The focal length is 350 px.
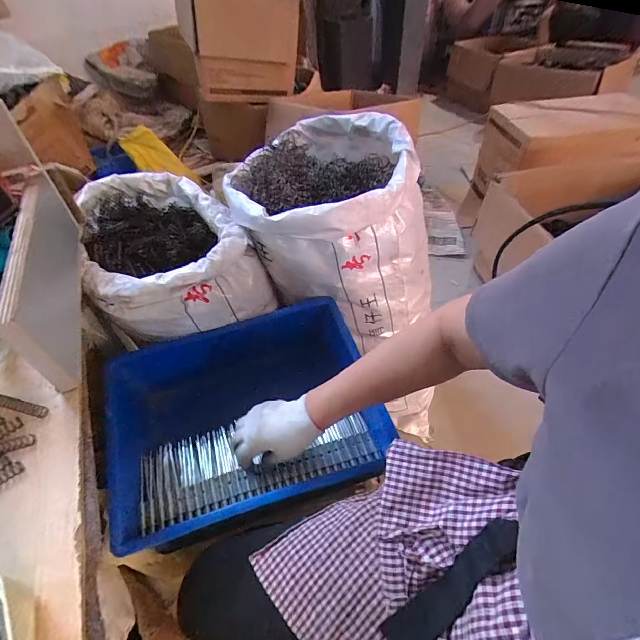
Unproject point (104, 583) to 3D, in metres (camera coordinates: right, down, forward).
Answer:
(-0.336, 0.409, 0.528)

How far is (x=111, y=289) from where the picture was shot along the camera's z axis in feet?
1.730

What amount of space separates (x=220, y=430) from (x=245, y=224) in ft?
1.134

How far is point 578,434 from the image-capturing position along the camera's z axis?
21.3cm

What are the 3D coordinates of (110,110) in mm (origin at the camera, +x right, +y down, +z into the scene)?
(-1267, -1263, 2098)

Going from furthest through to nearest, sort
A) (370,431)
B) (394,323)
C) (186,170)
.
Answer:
(186,170), (394,323), (370,431)

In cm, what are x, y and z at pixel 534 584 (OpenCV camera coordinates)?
(12.5, 15.4, 20.7)

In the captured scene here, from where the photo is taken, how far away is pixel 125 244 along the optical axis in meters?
0.706

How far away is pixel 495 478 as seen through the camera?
34.2 cm

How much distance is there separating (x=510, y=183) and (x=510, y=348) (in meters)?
1.305

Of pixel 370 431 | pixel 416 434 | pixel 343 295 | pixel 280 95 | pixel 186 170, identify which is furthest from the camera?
pixel 186 170

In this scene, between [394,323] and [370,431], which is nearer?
[370,431]

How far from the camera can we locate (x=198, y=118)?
2.007 meters

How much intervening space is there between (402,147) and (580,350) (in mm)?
506

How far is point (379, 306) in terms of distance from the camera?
64.6 cm

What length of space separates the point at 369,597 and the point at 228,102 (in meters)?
2.076

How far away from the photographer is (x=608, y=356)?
7.92 inches

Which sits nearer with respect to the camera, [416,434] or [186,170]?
[416,434]

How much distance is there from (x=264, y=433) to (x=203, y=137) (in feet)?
7.056

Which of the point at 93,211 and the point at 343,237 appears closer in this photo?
the point at 343,237

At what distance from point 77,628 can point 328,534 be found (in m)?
0.247

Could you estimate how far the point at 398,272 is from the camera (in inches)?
24.43

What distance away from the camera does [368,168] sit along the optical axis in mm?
754
